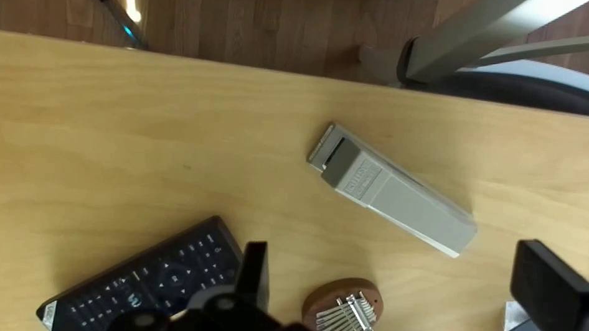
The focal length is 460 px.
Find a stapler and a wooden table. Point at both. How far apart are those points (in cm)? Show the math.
Stapler: pixel (406, 194), depth: about 31.5 cm
Wooden table: pixel (91, 129), depth: about 34.0 cm
Offset in the image plane: about 23.4 cm
Depth offset = 34.0 - 31.5 = 2.5 cm
Distance = sqrt(offset in the image plane^2 + depth offset^2) = sqrt(23.4^2 + 2.5^2) = 23.5 cm
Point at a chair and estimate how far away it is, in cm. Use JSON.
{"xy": [466, 48], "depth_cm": 44.7}
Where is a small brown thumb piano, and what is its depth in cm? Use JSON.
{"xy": [345, 313], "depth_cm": 37.4}
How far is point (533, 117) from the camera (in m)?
0.36
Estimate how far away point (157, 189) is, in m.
0.36
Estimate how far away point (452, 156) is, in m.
0.36
